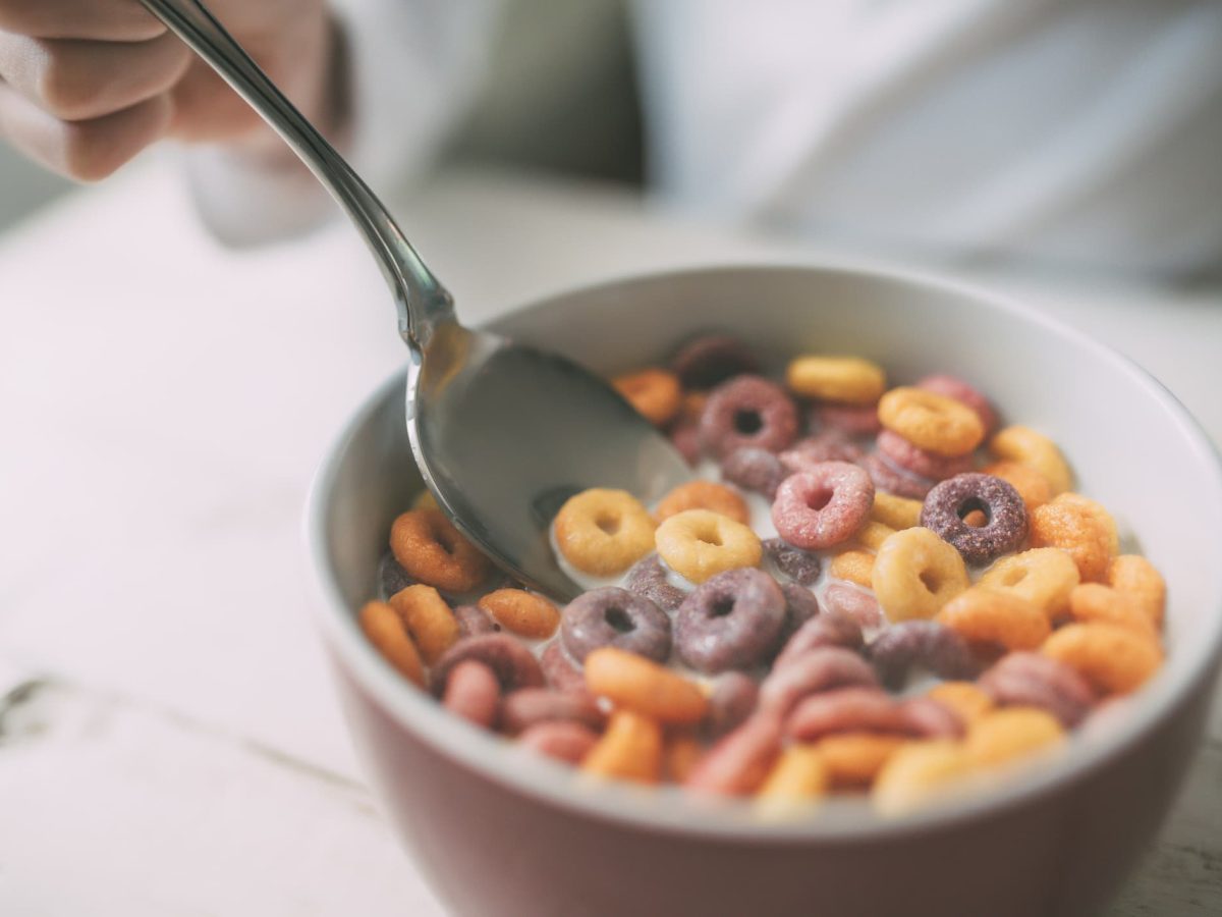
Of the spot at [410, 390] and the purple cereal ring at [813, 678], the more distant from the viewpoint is the spot at [410, 390].
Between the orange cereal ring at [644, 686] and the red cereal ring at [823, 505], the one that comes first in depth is the orange cereal ring.
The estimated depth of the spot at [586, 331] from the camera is twenty-six centimetres.
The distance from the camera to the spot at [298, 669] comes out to twenty-five centimetres.
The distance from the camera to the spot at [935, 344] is twenty-five centimetres.
